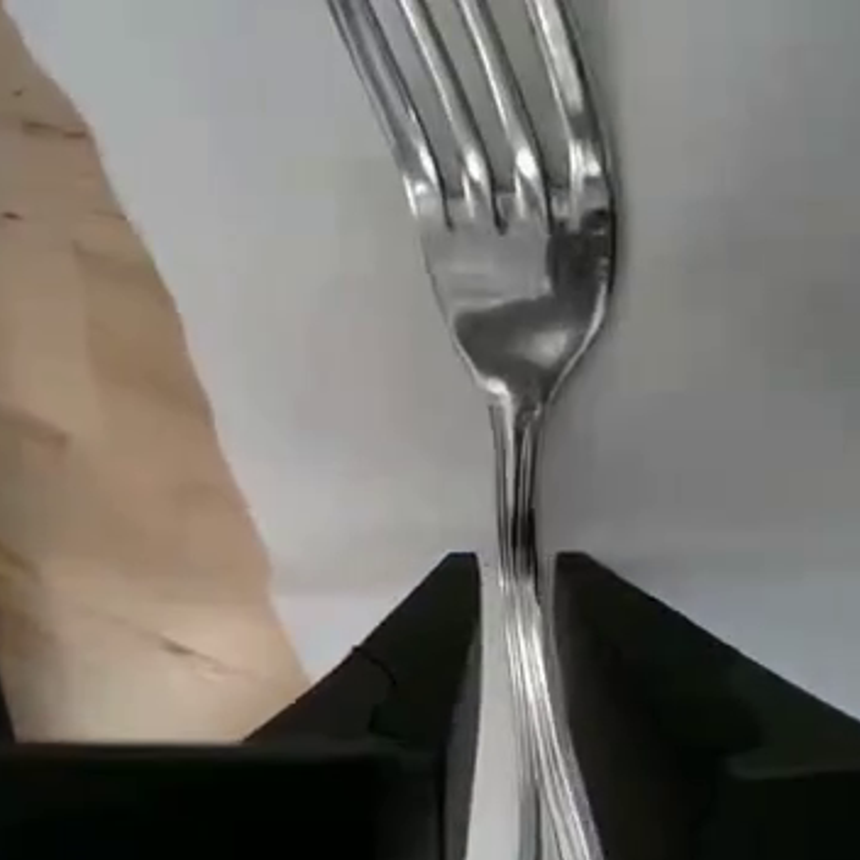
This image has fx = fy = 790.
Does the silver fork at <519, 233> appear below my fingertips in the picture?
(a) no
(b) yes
(a)
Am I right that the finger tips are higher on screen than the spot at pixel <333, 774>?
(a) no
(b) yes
(b)
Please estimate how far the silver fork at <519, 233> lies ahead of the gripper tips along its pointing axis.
1.3 centimeters.
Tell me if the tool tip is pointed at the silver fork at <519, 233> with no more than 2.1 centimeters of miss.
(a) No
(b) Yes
(a)
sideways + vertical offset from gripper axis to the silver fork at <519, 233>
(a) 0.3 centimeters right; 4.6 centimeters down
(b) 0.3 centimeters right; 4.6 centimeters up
(b)
